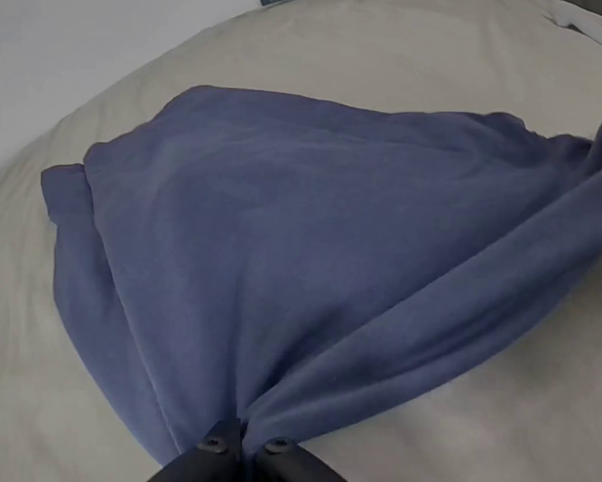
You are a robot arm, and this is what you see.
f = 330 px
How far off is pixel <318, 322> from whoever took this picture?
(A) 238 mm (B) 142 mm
(B) 142 mm
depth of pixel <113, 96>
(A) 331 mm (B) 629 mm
(B) 629 mm
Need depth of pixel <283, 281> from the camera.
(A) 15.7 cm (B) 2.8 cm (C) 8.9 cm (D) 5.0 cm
(A) 15.7 cm
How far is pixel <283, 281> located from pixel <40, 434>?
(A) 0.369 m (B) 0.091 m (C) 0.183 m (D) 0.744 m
(C) 0.183 m
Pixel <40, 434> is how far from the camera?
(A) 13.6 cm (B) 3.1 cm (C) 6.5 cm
(A) 13.6 cm
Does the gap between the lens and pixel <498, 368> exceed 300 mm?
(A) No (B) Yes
(A) No
